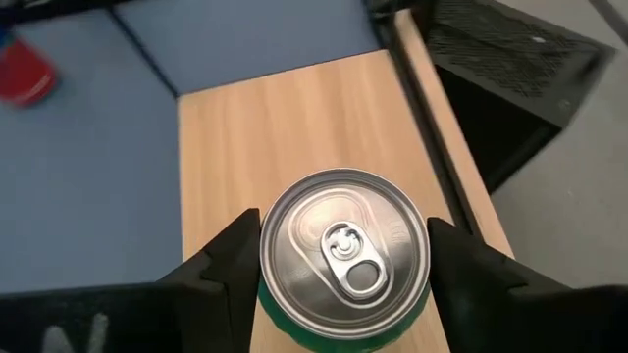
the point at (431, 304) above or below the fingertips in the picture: Below
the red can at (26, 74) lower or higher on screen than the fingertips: Higher
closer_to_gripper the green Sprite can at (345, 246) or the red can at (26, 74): The green Sprite can
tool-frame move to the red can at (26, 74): 32.5 cm left; 4.1 cm up; 26.1 cm forward
